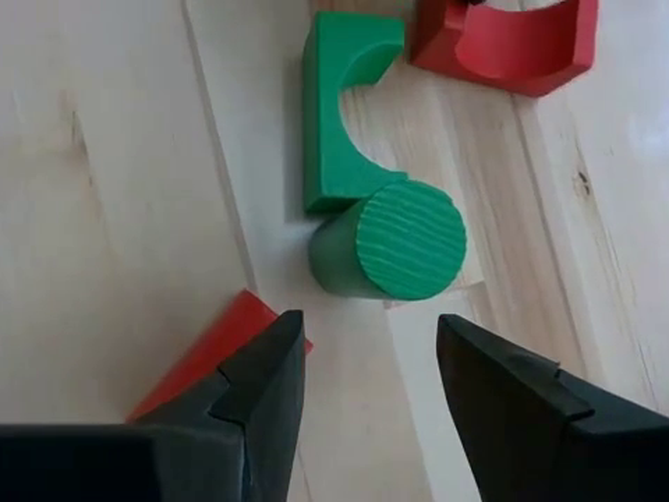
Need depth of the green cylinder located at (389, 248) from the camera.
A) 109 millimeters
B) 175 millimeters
A)
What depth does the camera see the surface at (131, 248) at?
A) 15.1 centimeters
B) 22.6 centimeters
A)
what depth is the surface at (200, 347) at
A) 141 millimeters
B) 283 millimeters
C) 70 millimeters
A)
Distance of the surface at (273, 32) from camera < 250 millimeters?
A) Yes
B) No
A)
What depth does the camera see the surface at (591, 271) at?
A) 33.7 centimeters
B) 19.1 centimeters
B)
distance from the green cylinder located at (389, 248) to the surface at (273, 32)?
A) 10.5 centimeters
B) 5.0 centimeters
A)
